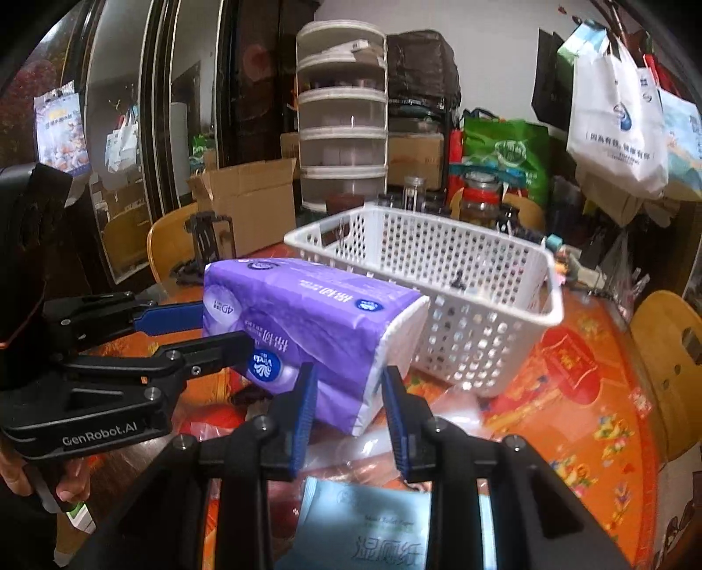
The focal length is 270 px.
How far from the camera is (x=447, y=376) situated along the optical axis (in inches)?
10.28

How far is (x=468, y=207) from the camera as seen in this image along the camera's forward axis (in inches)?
21.06

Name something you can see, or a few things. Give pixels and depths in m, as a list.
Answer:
- pale blue wipes packet (374, 527): 0.132 m

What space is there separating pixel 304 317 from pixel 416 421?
0.225 ft

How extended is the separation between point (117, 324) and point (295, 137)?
1.173 meters

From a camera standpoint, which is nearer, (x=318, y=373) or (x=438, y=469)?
(x=438, y=469)

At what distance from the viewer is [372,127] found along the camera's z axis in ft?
1.810

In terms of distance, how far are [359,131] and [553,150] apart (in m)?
0.891

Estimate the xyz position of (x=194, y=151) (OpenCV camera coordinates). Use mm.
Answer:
(-1142, -1119, 1544)

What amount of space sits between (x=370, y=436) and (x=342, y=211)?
44.5cm

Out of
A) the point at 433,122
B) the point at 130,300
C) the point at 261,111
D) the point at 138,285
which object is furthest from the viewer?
the point at 261,111

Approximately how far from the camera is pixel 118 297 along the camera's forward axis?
12.7 centimetres

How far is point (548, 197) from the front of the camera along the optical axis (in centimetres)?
80.5

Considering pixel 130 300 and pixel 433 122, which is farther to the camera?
pixel 433 122

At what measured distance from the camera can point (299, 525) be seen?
0.139 metres

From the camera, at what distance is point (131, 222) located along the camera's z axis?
31.55 inches

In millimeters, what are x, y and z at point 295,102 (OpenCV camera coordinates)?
(-256, -971, 1034)

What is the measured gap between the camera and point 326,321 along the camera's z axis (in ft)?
0.393
